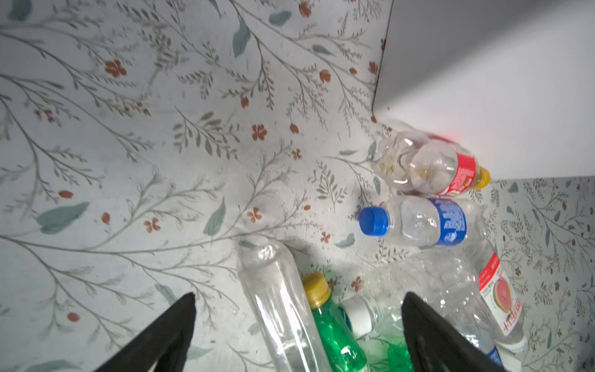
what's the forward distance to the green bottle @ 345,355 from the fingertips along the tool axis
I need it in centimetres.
3.5
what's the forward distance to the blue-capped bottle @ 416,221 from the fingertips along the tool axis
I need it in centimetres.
11.9
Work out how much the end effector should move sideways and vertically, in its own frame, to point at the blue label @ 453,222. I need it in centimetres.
right by 17.4, down by 4.9
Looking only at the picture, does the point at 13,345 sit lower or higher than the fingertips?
lower
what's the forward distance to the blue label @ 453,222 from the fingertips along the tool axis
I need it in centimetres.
12.6
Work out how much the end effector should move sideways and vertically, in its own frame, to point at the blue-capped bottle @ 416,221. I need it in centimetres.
right by 12.8, down by 4.2
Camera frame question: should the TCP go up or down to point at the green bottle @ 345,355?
down
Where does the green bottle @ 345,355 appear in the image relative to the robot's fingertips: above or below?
below
